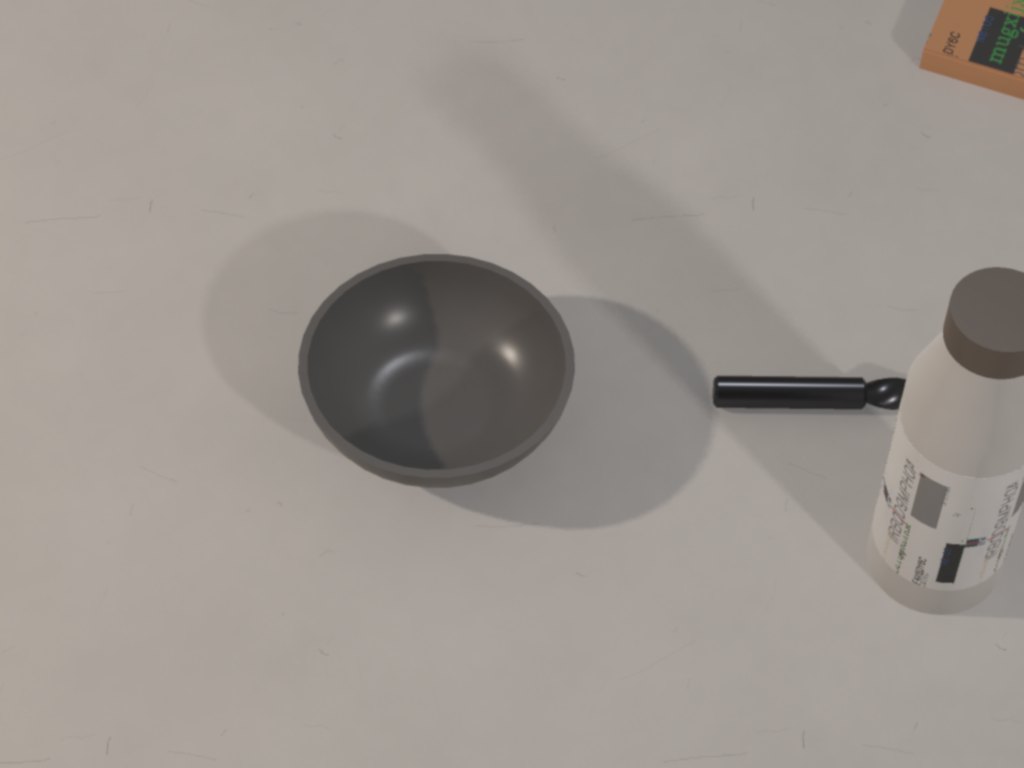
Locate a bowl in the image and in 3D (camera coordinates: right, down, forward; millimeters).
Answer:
[436, 369], at (-25, -5, 878)

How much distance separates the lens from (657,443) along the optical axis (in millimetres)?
867

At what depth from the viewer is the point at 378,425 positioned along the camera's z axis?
2.834 ft

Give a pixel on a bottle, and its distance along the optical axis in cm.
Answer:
(956, 454), 75.9 cm

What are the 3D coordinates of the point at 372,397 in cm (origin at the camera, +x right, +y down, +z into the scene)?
(-4.6, 0.4, 87.0)

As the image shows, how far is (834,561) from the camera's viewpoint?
84.1 cm

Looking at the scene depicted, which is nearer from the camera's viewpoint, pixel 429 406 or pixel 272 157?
pixel 429 406

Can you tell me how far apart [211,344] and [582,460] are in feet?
0.44

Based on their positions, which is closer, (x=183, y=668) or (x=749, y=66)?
(x=183, y=668)

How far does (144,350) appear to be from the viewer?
88.5 cm

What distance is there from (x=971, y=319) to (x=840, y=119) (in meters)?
0.23

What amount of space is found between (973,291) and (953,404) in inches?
1.34

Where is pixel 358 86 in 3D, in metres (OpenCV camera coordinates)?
(-0.056, -0.108, 0.956)

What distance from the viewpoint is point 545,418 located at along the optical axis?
851 millimetres

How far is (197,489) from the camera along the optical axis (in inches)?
33.57

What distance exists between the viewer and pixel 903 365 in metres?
0.89

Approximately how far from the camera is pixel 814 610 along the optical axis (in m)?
0.83

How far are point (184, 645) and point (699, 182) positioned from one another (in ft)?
0.84

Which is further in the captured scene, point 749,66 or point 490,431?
point 749,66
